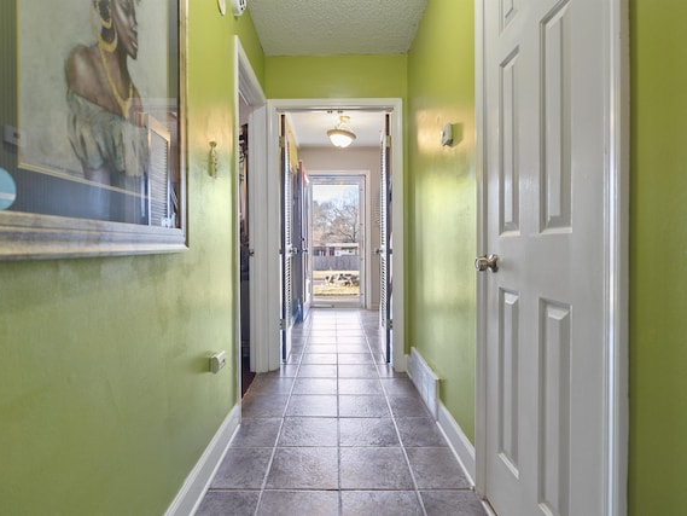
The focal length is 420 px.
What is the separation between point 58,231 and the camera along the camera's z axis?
737 millimetres

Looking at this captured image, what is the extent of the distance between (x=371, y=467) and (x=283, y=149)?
2398 mm

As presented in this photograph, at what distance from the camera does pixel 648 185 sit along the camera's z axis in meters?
0.75

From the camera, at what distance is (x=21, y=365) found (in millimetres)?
692

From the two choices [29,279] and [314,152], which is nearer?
[29,279]

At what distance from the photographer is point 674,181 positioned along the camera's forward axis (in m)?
0.70

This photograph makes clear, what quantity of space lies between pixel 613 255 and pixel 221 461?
5.62 feet

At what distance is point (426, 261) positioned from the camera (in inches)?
102

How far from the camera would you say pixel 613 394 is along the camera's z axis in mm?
817

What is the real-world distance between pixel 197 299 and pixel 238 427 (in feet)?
3.01

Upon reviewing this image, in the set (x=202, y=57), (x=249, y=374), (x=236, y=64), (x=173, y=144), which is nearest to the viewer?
(x=173, y=144)

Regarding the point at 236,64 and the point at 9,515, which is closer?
the point at 9,515

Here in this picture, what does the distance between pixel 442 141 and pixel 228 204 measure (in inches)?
43.0

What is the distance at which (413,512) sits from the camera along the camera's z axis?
1.49 metres

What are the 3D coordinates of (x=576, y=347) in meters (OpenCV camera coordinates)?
(0.53, 0.20, 0.96)

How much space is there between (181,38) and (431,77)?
148 centimetres

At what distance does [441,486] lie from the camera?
1.65 m

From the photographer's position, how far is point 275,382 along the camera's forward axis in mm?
2881

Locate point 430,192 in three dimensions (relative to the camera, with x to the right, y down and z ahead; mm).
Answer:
(514, -387, 2477)

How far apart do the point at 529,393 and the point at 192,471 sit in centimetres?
118

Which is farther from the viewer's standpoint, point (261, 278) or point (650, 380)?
point (261, 278)

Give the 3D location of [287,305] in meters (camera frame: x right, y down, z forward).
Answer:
(-0.47, 0.39, 3.48)

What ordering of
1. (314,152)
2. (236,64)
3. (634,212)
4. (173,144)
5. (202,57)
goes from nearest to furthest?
(634,212) < (173,144) < (202,57) < (236,64) < (314,152)
